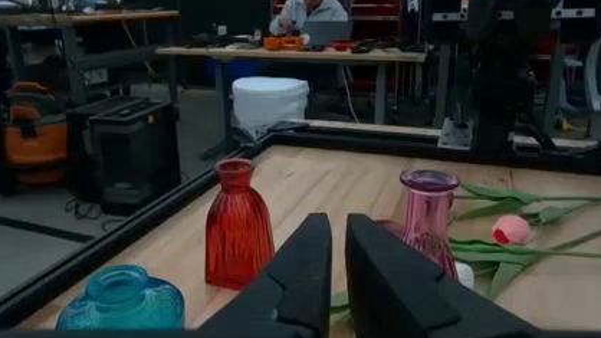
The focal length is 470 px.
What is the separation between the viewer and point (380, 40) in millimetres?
3236

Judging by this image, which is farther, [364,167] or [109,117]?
[109,117]

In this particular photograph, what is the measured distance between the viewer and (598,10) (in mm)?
498

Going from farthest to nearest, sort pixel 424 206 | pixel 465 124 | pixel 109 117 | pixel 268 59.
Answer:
pixel 268 59 → pixel 109 117 → pixel 465 124 → pixel 424 206

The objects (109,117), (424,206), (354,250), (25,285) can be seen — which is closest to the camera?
(354,250)

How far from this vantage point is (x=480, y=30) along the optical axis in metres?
0.519

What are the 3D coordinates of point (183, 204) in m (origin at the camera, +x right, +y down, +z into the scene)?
(-0.148, 0.045, 0.590)

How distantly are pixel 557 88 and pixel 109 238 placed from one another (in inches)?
109.97

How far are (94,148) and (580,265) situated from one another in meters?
2.375

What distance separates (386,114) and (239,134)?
96.6 centimetres

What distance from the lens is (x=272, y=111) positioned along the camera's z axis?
2.580 meters

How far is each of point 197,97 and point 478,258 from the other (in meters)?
4.724

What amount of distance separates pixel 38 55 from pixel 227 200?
3770 millimetres

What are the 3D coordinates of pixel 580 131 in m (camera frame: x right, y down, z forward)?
(1.882, -0.253, 3.113)

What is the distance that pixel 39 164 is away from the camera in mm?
2623

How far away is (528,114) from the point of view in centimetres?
69.3

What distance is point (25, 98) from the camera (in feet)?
8.600

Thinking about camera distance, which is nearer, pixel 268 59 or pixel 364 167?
pixel 364 167

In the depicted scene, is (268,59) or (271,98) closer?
(271,98)

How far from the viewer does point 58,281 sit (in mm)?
420

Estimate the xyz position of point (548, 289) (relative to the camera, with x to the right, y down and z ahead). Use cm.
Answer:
(21.8, 10.6, 41.1)

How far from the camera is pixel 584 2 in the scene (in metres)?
0.504

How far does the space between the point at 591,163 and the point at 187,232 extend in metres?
0.565
